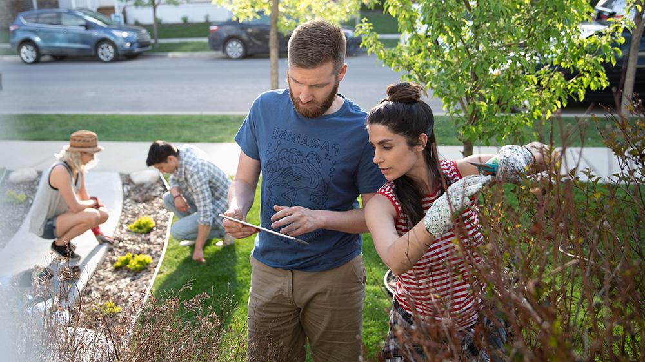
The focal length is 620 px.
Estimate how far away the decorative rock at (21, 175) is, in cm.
733.6
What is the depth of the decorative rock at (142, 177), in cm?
728.1
